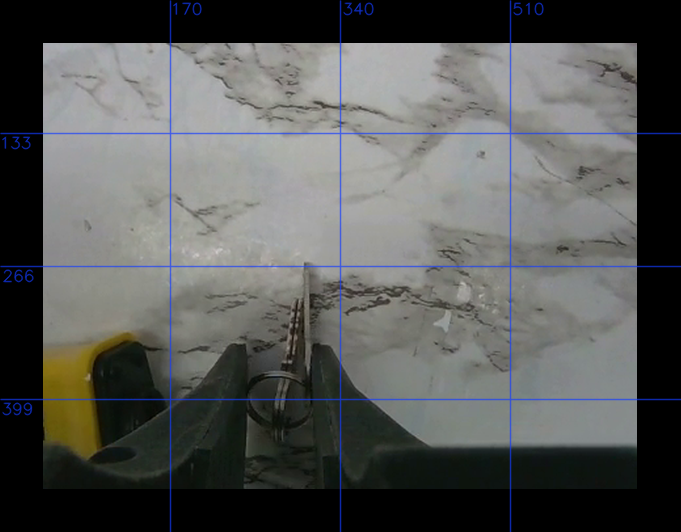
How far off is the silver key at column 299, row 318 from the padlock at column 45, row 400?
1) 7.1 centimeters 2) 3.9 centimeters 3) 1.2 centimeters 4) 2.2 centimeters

1) 7.1 centimeters

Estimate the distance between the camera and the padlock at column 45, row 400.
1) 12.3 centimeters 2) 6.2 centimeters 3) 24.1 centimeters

1) 12.3 centimeters

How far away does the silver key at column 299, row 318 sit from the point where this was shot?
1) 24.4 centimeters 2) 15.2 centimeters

2) 15.2 centimeters

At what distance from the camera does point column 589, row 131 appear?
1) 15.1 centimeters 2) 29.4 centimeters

1) 15.1 centimeters

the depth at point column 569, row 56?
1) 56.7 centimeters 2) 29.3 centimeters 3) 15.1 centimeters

3) 15.1 centimeters

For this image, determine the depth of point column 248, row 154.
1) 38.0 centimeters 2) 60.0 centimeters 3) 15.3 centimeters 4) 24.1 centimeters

3) 15.3 centimeters

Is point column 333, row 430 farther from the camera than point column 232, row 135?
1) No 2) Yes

1) No

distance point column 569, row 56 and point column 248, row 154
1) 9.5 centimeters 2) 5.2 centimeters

1) 9.5 centimeters

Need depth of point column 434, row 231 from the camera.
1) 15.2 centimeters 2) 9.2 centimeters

1) 15.2 centimeters

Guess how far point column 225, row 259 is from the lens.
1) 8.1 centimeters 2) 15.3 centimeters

2) 15.3 centimeters

